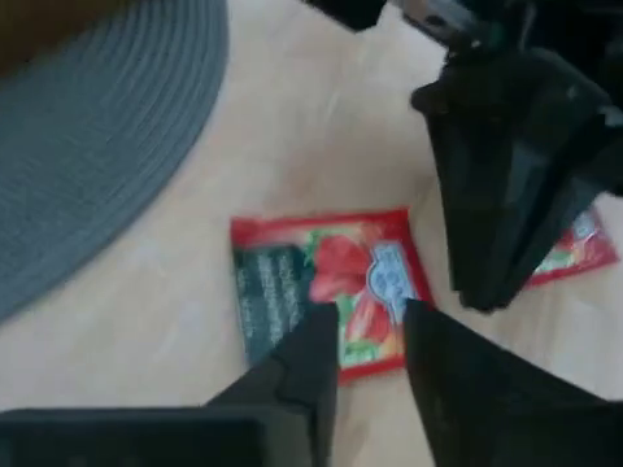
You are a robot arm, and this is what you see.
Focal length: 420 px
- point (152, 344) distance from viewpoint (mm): 137
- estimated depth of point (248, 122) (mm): 188
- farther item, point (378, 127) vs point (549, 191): point (378, 127)
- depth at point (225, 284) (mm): 151
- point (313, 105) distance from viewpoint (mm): 201
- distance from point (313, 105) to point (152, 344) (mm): 127
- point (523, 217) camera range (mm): 130
